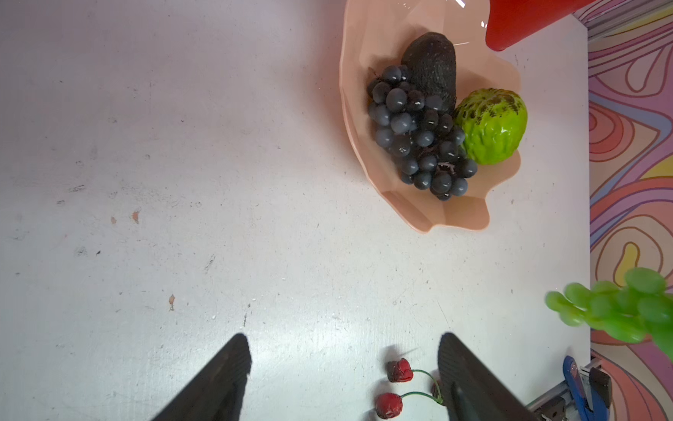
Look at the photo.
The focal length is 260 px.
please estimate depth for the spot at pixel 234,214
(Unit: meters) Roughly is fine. It's about 0.22 meters away.
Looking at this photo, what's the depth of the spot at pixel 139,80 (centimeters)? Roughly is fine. Close to 19 centimeters.
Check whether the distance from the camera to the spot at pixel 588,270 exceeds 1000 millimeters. no
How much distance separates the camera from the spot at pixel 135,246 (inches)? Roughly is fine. Its depth is about 7 inches.
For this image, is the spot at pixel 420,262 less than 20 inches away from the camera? yes
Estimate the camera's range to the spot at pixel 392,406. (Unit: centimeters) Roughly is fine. 27 centimeters, roughly.
